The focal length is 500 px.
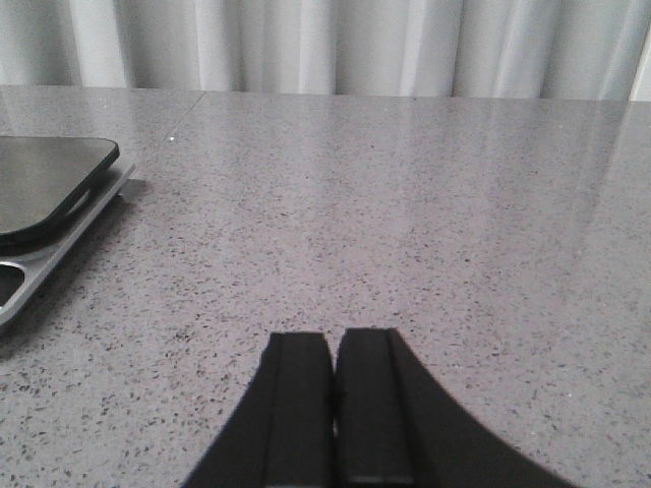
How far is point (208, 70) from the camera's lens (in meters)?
0.658

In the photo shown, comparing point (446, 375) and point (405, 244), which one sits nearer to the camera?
point (446, 375)

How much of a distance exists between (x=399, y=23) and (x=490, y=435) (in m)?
0.667

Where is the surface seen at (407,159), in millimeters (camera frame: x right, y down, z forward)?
(78, -67, 460)

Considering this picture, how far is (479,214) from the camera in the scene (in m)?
0.363

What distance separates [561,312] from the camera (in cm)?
26.3

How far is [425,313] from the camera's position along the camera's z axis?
25.9cm

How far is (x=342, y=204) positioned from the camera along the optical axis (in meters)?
0.370

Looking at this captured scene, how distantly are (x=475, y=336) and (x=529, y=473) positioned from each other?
189 millimetres

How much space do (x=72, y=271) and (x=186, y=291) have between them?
69 mm

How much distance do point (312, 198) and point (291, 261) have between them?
91 millimetres

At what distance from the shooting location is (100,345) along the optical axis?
0.231 m

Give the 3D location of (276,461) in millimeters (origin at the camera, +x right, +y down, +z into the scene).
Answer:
(-7, 32, 71)

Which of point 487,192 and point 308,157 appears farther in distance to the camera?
point 308,157

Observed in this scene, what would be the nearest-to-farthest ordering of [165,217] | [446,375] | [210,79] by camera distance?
1. [446,375]
2. [165,217]
3. [210,79]

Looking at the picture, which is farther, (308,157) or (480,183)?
(308,157)

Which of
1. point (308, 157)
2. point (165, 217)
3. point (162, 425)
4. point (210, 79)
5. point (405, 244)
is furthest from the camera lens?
point (210, 79)

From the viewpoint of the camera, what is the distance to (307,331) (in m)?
0.238

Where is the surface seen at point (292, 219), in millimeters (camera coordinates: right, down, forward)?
(-21, -9, 348)

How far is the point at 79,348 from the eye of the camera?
230 mm

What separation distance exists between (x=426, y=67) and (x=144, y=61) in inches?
14.69

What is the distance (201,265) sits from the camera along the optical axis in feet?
0.958

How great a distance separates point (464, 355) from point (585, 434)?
0.183 feet
